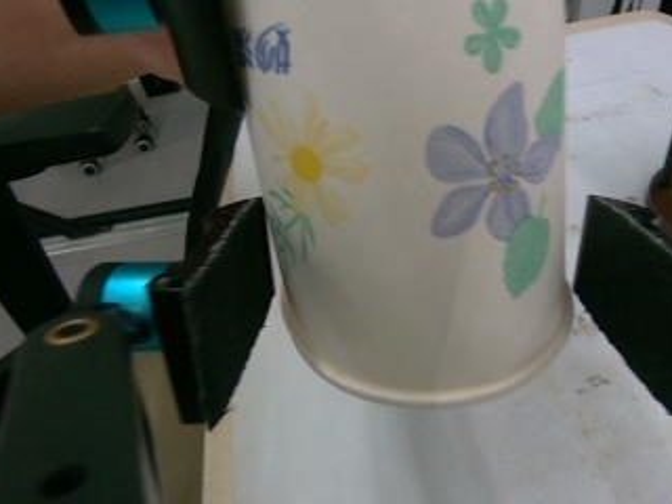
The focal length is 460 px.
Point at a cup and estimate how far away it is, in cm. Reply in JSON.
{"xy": [408, 118], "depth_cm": 7.2}
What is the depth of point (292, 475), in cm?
18.7
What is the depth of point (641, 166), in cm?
32.4
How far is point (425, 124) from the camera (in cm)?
7.2
